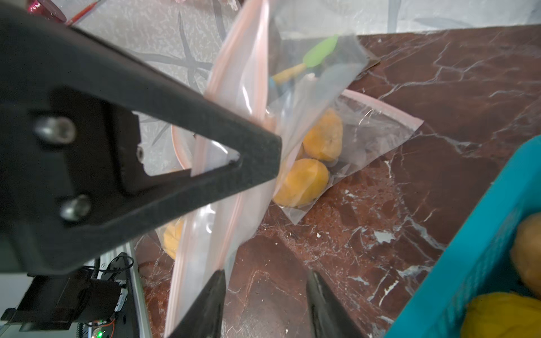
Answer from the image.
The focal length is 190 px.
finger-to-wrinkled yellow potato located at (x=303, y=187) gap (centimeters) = 17.5
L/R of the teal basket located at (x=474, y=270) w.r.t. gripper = right
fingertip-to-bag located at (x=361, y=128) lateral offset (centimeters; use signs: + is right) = 16.0
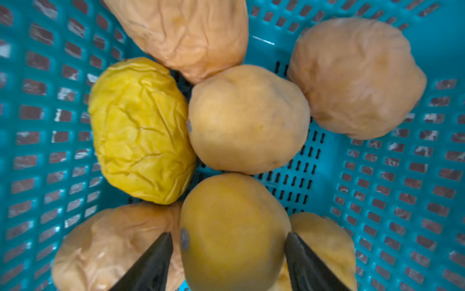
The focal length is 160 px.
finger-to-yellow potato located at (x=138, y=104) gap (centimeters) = 8.6
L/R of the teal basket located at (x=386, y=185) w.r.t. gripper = right
